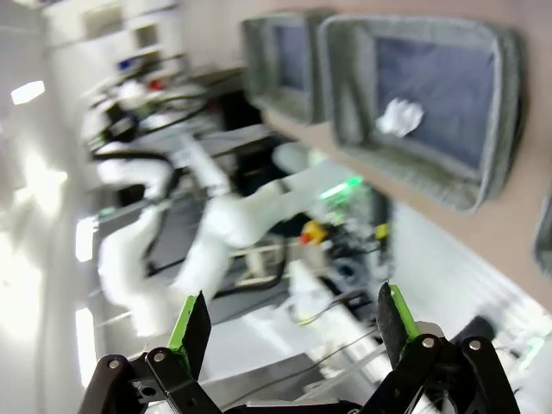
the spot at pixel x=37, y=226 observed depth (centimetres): 261.7
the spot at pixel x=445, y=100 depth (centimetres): 36.6
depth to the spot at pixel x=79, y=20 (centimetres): 379.8
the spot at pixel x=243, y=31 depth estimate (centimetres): 68.1
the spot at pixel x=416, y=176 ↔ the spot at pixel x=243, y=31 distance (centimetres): 55.5
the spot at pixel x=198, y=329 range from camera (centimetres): 12.1
